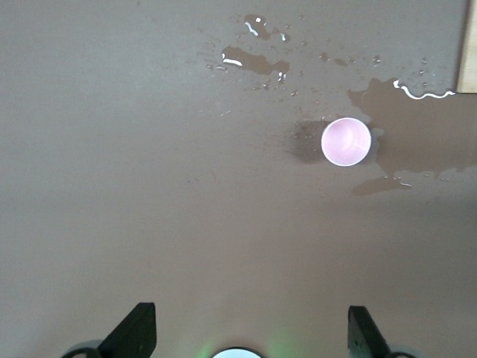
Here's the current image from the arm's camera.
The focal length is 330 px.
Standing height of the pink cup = 7.2 centimeters
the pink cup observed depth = 55.5 centimeters
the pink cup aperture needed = 7.7 centimeters
